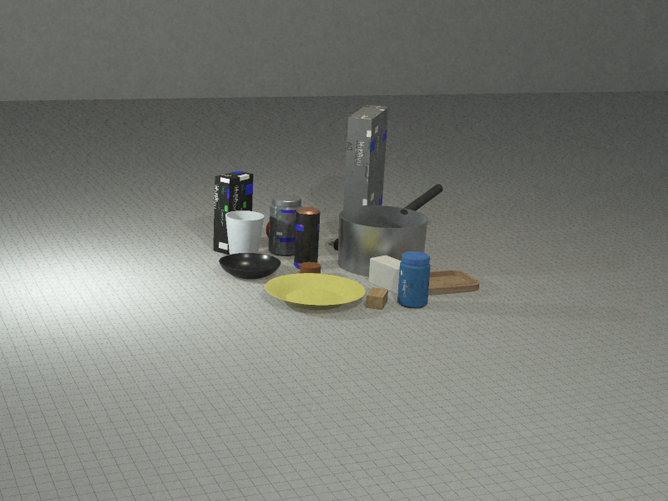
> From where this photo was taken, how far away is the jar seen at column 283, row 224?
around 2.67 metres
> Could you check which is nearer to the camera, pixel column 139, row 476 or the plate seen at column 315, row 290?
pixel column 139, row 476
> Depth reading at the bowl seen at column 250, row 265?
around 2.59 metres
